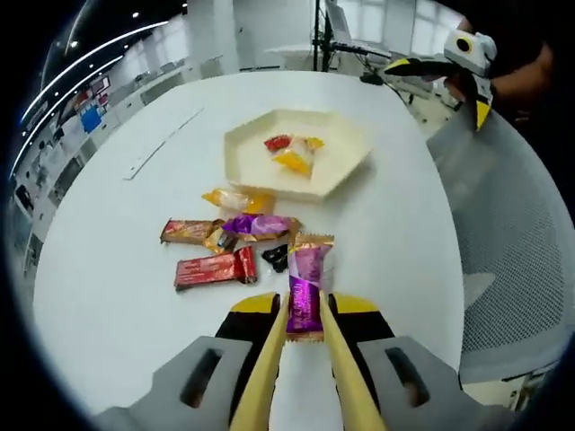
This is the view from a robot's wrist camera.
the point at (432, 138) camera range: 31.1 cm
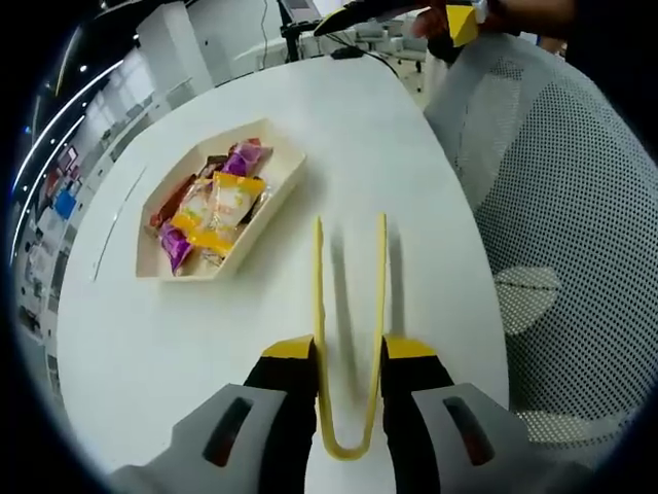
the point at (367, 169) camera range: 19.6 cm
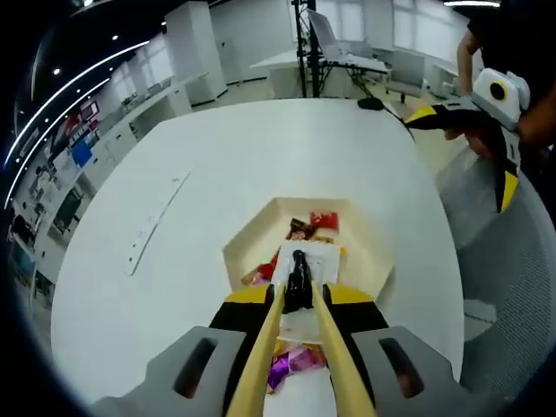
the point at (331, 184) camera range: 33.9 cm
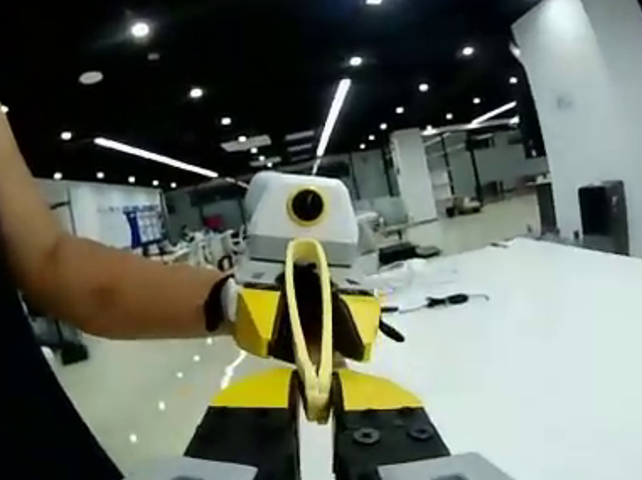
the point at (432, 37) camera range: 315.8 cm
